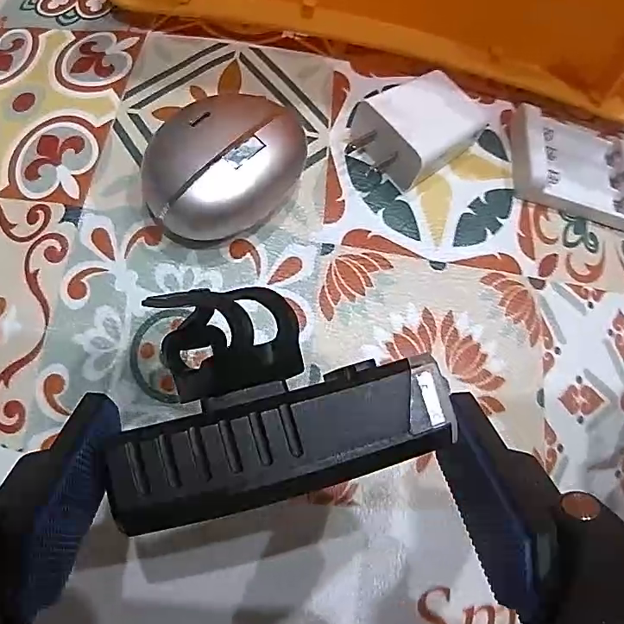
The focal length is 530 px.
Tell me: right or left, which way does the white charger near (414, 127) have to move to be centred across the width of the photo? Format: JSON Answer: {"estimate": "left"}
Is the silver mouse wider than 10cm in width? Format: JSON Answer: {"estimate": false}
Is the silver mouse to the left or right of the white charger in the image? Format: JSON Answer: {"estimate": "left"}
